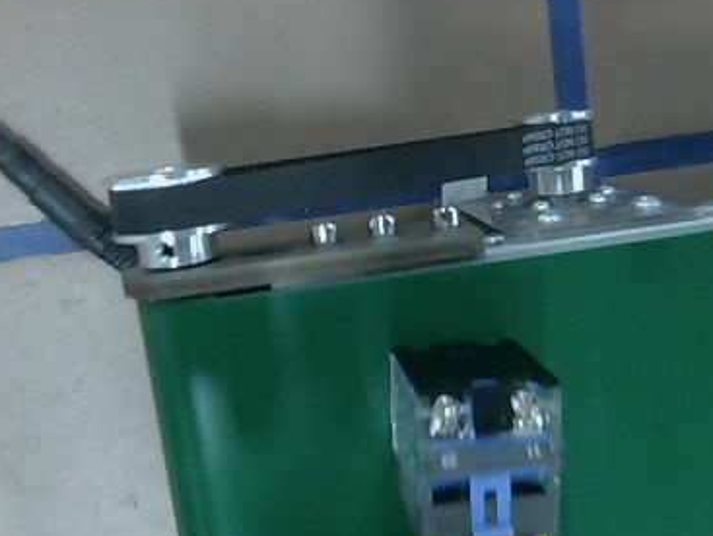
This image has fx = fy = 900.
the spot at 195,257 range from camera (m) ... 0.20
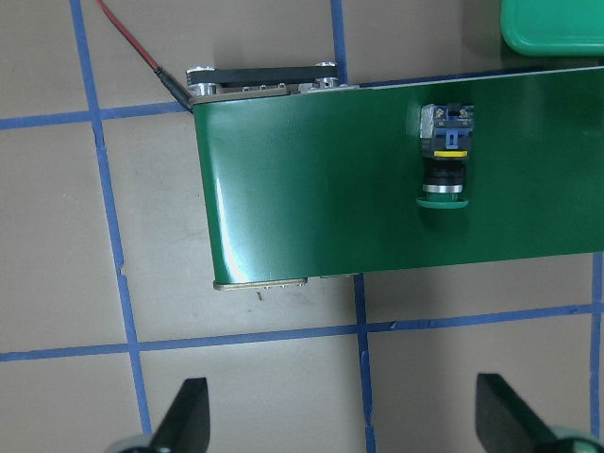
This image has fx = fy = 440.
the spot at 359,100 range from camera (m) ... 0.35
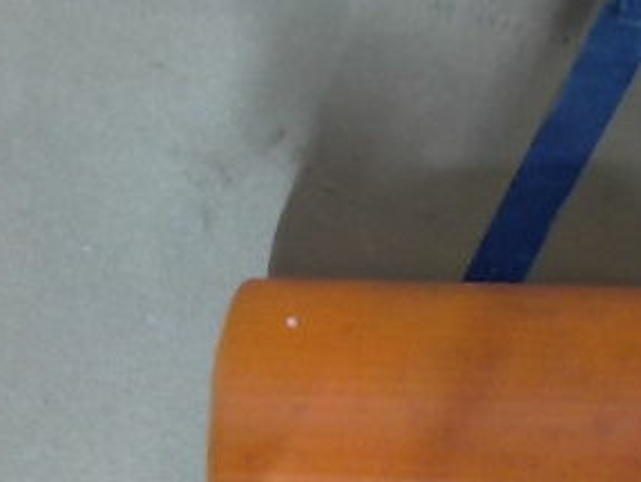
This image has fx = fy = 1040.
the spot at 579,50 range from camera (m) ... 0.16
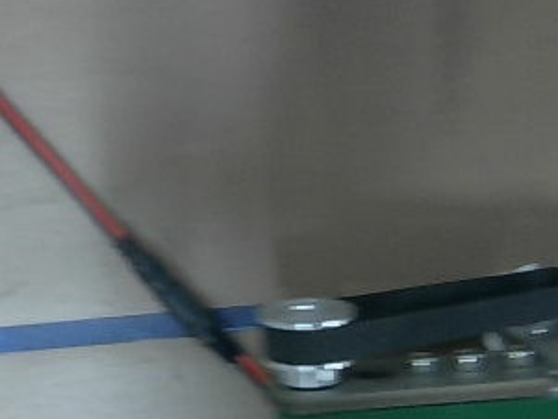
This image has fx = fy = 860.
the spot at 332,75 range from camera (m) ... 0.30
